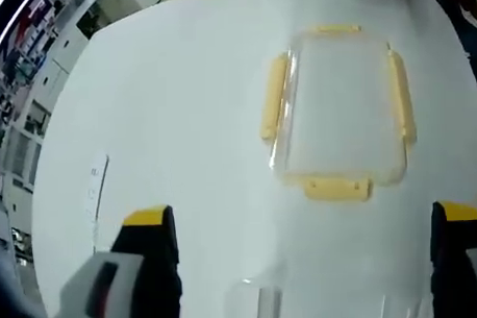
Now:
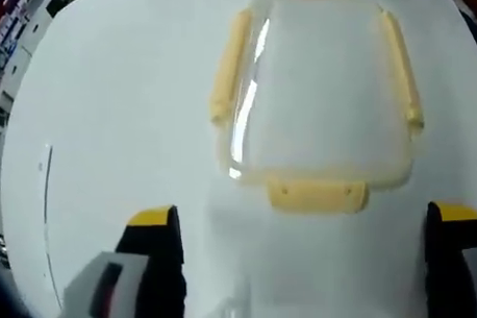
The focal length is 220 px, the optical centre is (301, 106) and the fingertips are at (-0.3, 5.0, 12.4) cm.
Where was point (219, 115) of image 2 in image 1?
[268, 136]
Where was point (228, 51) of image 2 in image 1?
[271, 88]
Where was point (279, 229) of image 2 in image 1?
[311, 214]
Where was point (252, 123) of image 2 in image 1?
[292, 140]
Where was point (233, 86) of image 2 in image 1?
[278, 114]
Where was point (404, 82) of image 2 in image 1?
[400, 108]
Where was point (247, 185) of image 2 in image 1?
[288, 183]
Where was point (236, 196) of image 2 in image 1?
[280, 191]
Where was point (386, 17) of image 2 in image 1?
[391, 56]
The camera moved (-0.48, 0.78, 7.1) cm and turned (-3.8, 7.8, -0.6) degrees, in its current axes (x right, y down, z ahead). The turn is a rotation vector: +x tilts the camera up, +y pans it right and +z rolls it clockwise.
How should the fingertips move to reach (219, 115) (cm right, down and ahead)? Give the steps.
Same point in image 1: (268, 136)
Lens distortion: too large to triangulate
Depth ≈ 16.0 cm
Right of the camera ≈ -6.3 cm
Down from the camera ≈ 0.7 cm
Offset = (right, down, depth) − fingertips = (-6.3, 0.7, 16.0) − (-0.3, 5.0, 12.4) = (-6.0, -4.3, 3.6) cm
Between the fingers? no
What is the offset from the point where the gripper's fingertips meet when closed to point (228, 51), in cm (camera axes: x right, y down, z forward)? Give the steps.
Same point in image 1: (271, 88)
Lens distortion: too large to triangulate
Depth ≈ 18.8 cm
Right of the camera ≈ -6.7 cm
Down from the camera ≈ -5.0 cm
Offset = (right, down, depth) − fingertips = (-6.7, -5.0, 18.8) − (-0.3, 5.0, 12.4) = (-6.4, -10.0, 6.4) cm
Between the fingers? no
